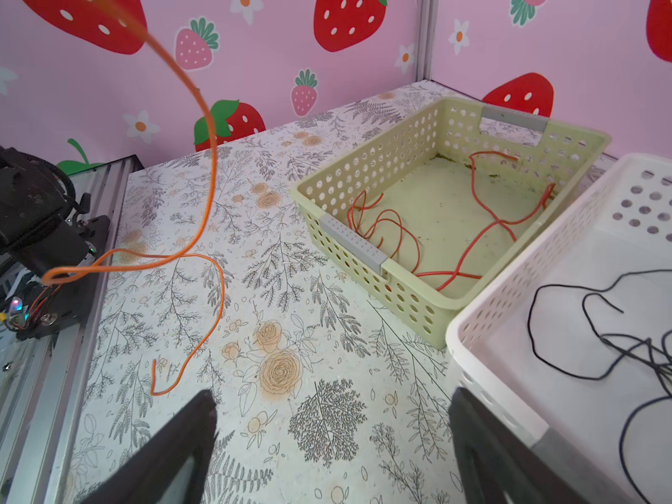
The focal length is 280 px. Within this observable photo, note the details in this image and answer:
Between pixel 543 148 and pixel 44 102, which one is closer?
pixel 543 148

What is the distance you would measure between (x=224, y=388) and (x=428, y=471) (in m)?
0.179

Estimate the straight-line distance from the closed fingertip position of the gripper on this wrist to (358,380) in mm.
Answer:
167

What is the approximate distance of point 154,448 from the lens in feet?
0.229

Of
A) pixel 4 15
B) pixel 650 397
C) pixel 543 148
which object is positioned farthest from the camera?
pixel 4 15

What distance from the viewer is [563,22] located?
0.441 m

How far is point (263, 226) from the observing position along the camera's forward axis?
0.404 m

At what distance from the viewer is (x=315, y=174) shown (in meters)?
0.319

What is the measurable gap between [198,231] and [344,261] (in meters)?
0.232

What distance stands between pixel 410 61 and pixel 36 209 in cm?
79.1

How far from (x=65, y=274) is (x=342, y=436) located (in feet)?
1.287

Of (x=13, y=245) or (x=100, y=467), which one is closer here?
(x=100, y=467)

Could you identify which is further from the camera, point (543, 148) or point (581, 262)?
point (543, 148)

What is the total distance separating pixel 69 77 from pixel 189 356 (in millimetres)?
548

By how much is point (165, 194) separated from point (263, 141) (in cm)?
21.1

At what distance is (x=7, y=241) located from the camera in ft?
0.948

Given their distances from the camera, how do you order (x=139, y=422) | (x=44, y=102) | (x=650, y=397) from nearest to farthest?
(x=650, y=397) → (x=139, y=422) → (x=44, y=102)

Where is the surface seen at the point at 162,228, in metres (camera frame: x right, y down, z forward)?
(-0.267, -0.034, 0.429)

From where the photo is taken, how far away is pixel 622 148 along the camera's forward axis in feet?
1.406

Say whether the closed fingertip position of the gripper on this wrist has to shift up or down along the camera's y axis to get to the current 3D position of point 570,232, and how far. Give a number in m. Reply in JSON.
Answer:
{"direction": "up", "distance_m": 0.066}

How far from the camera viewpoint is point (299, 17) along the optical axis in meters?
0.571

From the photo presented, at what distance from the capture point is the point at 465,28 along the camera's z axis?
0.598 metres

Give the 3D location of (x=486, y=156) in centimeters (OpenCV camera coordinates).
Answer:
(21.6, -12.9, 40.7)

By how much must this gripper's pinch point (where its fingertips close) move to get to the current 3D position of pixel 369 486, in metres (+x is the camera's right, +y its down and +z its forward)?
(0.026, 0.106, 0.108)

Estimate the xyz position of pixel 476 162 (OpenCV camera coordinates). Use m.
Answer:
(0.210, -0.126, 0.423)

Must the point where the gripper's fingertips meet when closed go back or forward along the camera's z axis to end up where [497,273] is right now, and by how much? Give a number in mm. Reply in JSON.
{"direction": "forward", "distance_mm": 111}

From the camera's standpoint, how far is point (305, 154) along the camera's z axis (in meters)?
0.524
